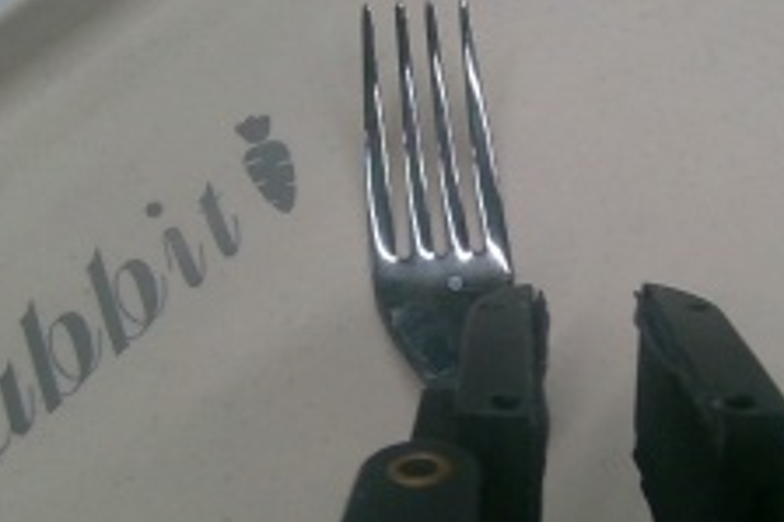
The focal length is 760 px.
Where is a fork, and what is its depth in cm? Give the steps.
Position in the image: (432, 278)
Edge pixels: (367, 202), (496, 188)
Span in pixels = √((496 - 367)² + (202 - 188)²) = 130 px
Actual span ≈ 2.4 cm
Depth = focal length · actual span / span in pixels = 760 · 2.4 / 130 = 14.0 cm
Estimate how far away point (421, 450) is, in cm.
7.3
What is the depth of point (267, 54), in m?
0.145
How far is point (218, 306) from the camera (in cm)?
13.0
